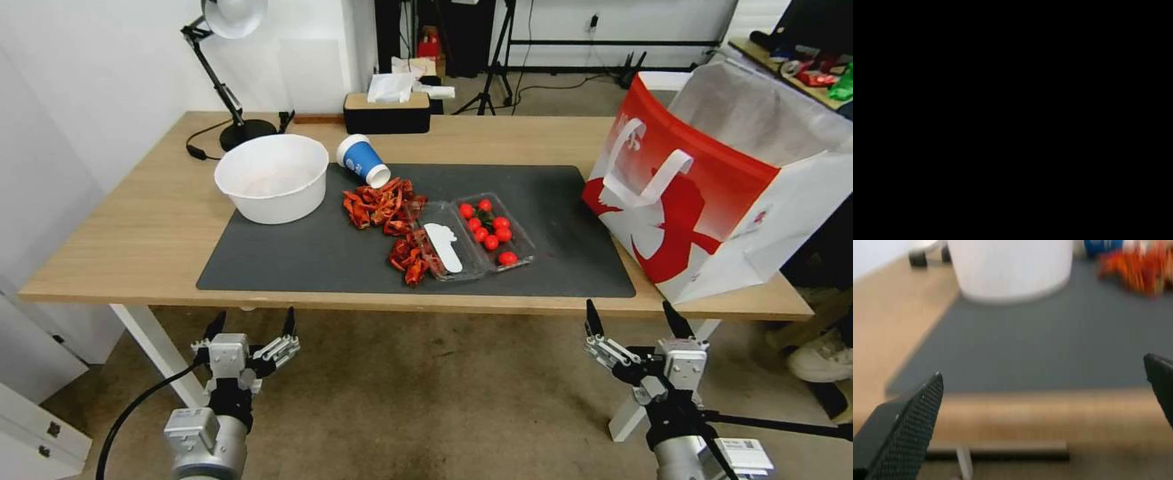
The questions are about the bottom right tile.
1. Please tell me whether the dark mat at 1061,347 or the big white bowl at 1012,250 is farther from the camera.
The big white bowl
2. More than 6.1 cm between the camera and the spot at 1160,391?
Yes
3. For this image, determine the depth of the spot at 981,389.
20.8 cm
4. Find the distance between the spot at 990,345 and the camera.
26.2 cm
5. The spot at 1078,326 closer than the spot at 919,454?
No
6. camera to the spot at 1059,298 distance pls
33.4 cm
